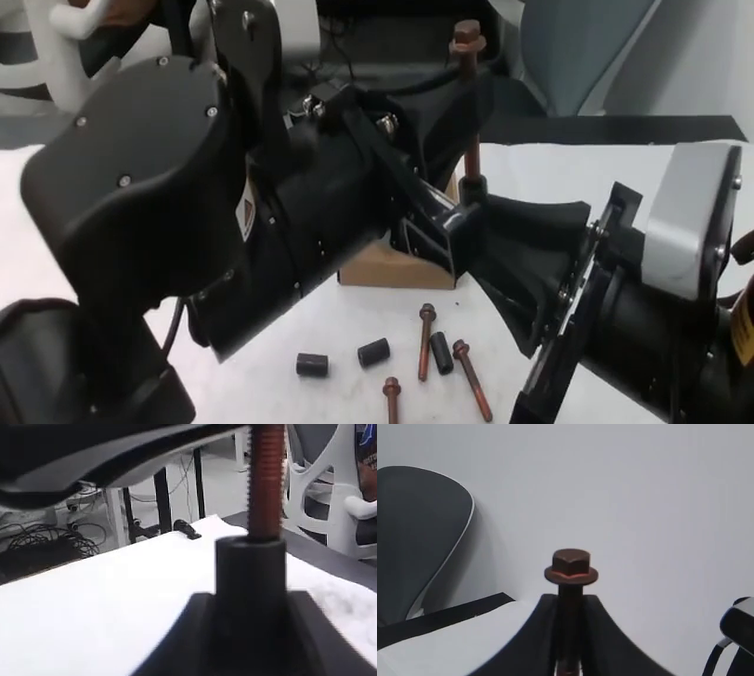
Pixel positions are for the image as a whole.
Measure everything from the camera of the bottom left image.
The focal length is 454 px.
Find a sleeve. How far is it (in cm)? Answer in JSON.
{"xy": [249, 616], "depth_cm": 10.6}
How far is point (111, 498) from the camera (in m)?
1.92
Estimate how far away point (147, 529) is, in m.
2.52
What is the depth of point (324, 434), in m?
1.52
